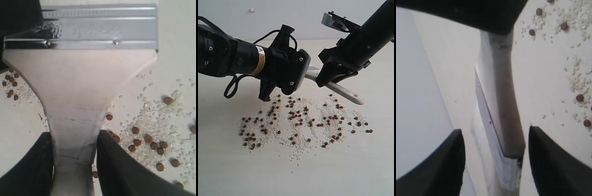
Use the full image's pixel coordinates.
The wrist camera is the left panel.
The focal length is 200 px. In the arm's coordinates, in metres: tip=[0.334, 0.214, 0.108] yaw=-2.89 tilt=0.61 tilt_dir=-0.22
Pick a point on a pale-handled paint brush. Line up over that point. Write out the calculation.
Pale-handled paint brush: pixel (80, 82)
Spot straight below the gripper: (130, 112)
Error right in the picture ≈ 0.014 m (measured in the arm's xy plane; from this camera angle, the point appears left of the landing spot)
Error up in the picture ≈ 0.040 m
Picture right, in the arm's axes = (cos(yaw), sin(yaw)) = (cos(-2.89), sin(-2.89)) = (-0.969, -0.249)
Picture up, in the arm's axes = (-sin(yaw), cos(yaw)) = (0.249, -0.969)
Move = error right × picture right + error up × picture up = 0.014 × (-0.969, -0.249) + 0.040 × (0.249, -0.969) = (-0.004, -0.042) m
New position = tip + move = (0.334, 0.214) + (-0.004, -0.042) = (0.330, 0.172) m
Length of the move = √((-0.004)² + (-0.042)²) = 0.042 m
Lined up already (within 0.02 m)? 0.042 ≥ 0.02, so no
